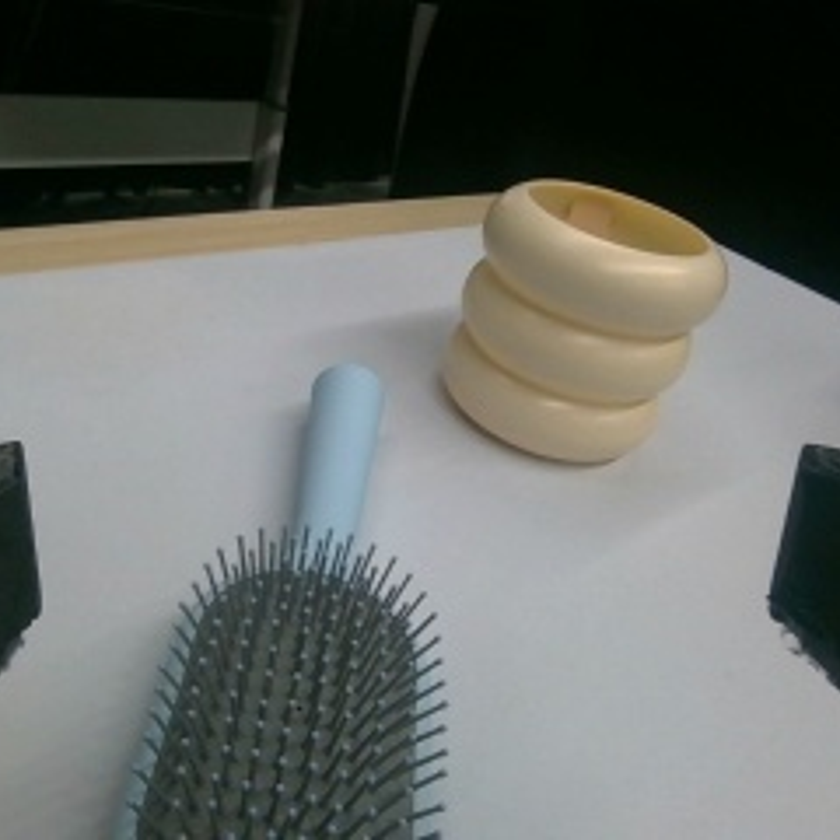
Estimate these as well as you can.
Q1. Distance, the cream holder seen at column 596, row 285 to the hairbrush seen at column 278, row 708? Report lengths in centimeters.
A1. 20 centimeters

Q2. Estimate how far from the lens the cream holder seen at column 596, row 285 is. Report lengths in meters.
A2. 0.29 meters

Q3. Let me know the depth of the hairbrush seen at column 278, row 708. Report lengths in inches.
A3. 7 inches

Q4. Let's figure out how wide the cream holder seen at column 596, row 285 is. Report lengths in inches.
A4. 4 inches

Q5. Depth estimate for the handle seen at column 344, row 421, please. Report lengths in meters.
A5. 0.29 meters

